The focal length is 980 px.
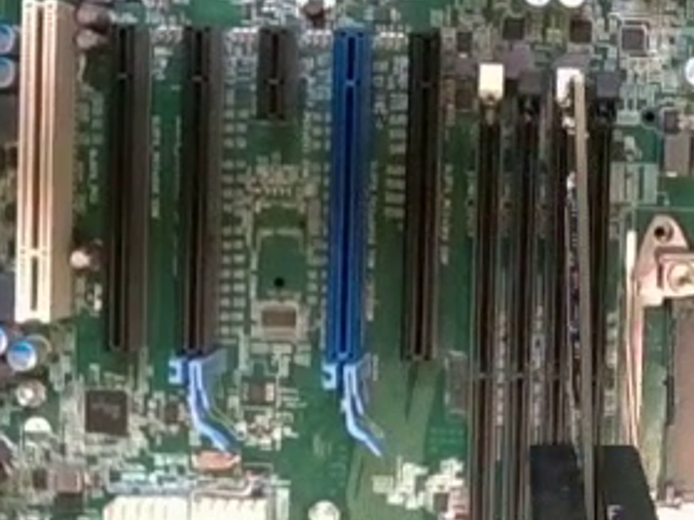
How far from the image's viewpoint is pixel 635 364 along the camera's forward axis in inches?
10.61

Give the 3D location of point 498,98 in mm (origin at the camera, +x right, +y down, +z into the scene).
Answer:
(40, -43, 255)

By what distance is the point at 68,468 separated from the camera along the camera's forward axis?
29.3 cm

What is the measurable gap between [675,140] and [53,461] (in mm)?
196

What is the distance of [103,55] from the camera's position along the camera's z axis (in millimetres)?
281

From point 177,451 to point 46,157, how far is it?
0.291 feet

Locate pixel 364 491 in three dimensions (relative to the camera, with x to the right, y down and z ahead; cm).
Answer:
(0.6, 6.5, 28.4)

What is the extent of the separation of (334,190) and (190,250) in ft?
0.138

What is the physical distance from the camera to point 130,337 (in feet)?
0.920

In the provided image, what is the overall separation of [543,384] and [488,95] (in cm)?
8.2

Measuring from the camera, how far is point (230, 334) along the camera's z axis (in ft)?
0.937

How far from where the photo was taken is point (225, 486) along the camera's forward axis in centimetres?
28.9

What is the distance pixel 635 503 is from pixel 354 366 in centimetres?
14.2

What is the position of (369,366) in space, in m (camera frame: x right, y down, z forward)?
(0.007, 0.030, 0.280)

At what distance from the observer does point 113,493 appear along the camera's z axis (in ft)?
0.965

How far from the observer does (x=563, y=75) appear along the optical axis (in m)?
0.248

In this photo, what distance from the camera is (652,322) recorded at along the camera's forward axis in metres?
0.268

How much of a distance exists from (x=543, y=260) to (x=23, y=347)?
0.143m
